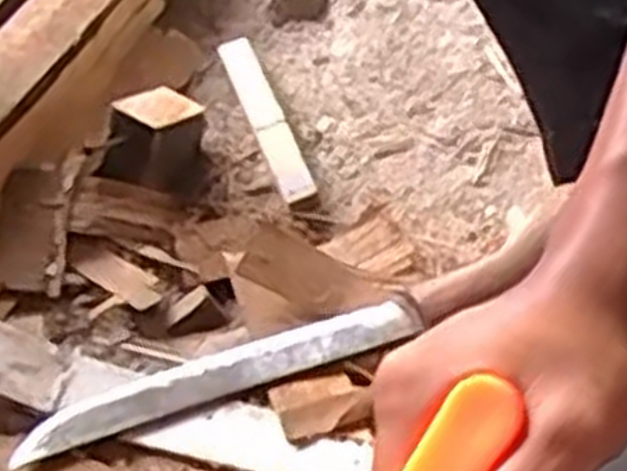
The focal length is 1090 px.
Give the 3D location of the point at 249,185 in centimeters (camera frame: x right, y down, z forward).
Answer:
(-4.3, -3.5, 77.9)

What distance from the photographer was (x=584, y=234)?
35.8cm

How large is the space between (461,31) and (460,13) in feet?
0.07

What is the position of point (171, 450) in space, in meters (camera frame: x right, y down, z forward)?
(-0.078, 0.120, 0.619)

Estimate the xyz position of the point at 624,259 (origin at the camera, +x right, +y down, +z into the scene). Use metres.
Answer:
(0.102, 0.008, 0.344)

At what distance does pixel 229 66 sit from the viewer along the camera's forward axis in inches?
32.88

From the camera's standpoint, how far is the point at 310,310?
67.5 cm

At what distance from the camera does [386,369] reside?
0.33 meters

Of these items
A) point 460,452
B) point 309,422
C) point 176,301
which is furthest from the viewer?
point 176,301

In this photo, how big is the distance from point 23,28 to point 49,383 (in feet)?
0.96

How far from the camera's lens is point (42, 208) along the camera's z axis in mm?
730

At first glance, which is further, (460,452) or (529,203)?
(529,203)

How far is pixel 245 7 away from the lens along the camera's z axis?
89.3 cm

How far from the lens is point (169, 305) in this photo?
2.285 ft

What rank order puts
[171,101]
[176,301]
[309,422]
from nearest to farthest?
[309,422] → [176,301] → [171,101]

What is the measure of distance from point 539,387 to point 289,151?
0.48 m

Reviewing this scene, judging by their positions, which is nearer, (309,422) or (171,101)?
(309,422)

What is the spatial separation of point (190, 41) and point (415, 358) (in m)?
0.58

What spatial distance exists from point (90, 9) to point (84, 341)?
10.57 inches

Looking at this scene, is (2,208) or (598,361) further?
(2,208)

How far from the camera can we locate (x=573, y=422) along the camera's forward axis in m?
0.31

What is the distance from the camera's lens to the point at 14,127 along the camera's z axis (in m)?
0.75

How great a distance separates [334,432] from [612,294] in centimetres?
29.8
